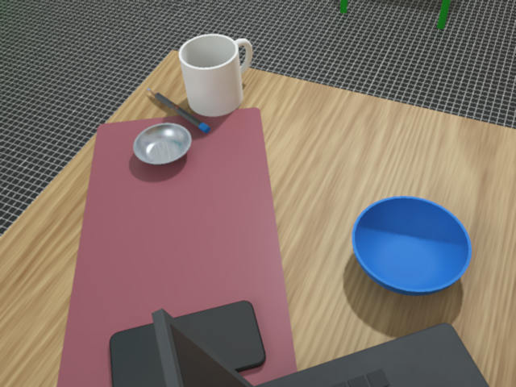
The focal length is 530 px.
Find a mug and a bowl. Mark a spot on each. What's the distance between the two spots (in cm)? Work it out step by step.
Mug: at (214, 82), depth ≈ 71.7 cm
Bowl: at (162, 144), depth ≈ 72.5 cm
Difference in the image plane ≈ 11.0 cm
Depth difference = 72.5 - 71.7 = 0.8 cm
Distance = √(difference in the image plane² + depth difference²) = √(11.0² + 0.8²) = 11.0 cm
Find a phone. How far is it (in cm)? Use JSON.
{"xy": [209, 325], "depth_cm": 54.1}
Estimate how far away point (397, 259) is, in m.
0.587
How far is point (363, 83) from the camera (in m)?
1.812
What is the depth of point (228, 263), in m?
0.598
